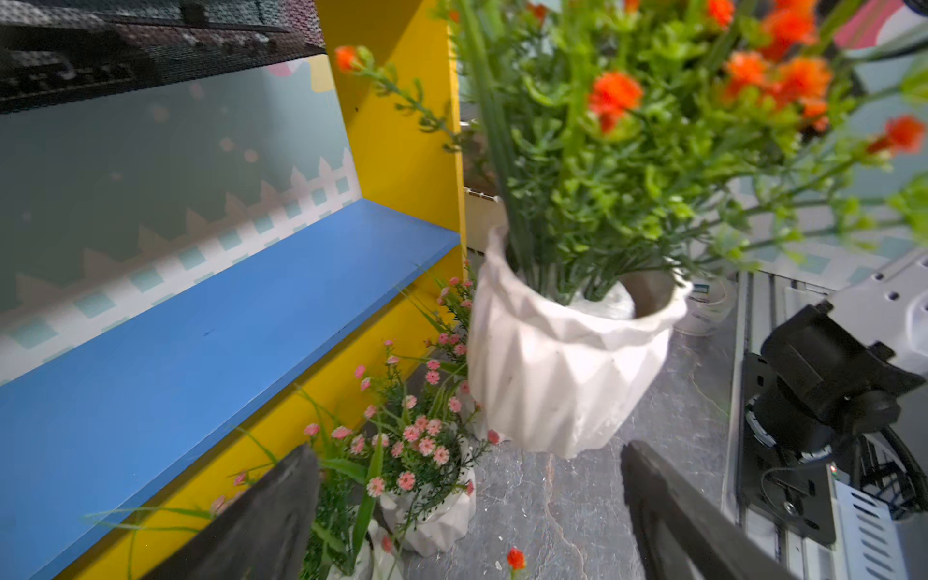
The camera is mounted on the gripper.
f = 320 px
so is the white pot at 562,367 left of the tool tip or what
No.
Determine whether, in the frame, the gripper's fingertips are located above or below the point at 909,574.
Above.
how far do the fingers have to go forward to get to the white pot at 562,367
0.029 metres.
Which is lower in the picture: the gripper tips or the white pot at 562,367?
The gripper tips.
